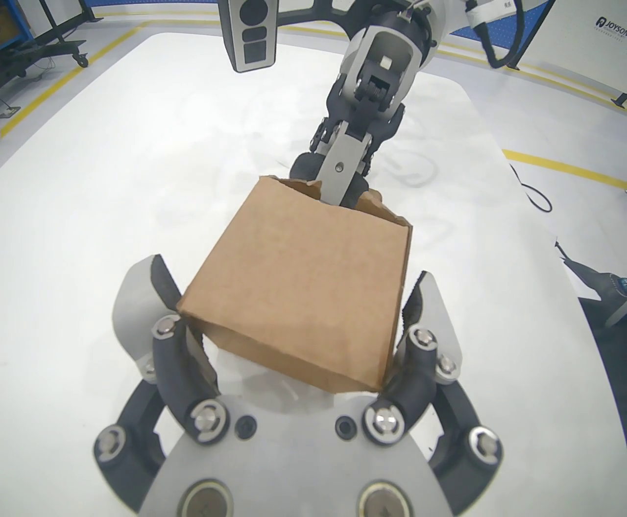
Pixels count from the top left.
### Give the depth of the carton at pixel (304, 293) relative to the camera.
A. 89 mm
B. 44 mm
A.

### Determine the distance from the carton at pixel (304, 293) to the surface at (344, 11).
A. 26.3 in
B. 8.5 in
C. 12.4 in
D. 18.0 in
B.

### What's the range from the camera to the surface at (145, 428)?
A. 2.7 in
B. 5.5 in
A.

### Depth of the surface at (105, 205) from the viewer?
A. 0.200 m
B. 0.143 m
A.

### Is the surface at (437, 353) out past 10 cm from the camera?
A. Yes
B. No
B.

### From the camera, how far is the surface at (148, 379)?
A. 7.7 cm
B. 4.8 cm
A.

